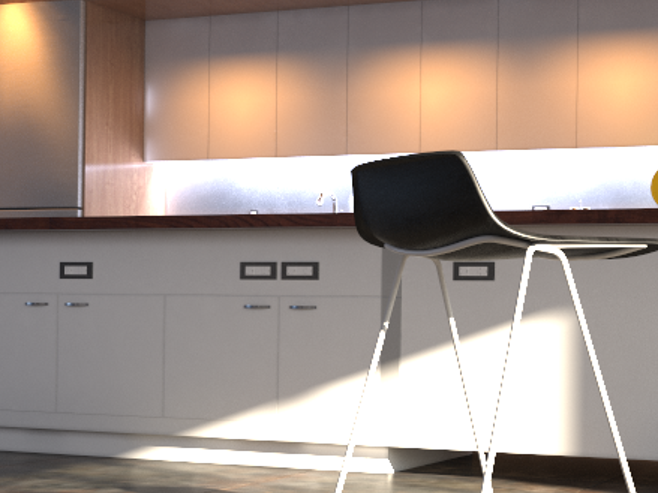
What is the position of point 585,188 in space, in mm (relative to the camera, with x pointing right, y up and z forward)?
(1469, 343, 7570)

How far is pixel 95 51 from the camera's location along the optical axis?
27.6ft

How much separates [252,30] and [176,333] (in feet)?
11.5

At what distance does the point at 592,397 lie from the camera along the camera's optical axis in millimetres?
4505

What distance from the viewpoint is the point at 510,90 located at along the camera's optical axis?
758 centimetres

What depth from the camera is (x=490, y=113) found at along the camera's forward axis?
7.63 meters

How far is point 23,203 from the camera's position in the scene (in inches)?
333

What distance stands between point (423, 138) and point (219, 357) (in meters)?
2.95

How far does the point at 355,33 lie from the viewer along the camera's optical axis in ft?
26.6

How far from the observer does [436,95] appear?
7.81 metres

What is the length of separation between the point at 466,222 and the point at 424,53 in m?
6.12

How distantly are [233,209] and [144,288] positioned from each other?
3323 millimetres

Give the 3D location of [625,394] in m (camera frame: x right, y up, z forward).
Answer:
(1.01, -0.51, 4.45)

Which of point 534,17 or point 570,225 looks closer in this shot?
point 570,225

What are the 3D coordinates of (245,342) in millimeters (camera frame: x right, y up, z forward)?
(-315, -370, 5207)

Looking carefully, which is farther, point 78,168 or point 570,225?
point 78,168

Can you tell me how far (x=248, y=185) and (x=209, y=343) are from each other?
11.5 feet

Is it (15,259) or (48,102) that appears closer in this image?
(15,259)

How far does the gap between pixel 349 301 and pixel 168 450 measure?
3.37 ft

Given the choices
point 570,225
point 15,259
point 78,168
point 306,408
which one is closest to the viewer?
point 570,225

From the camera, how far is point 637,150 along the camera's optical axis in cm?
743

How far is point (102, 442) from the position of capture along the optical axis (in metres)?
5.59

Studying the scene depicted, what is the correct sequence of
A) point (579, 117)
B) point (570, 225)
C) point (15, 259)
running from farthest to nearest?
1. point (579, 117)
2. point (15, 259)
3. point (570, 225)
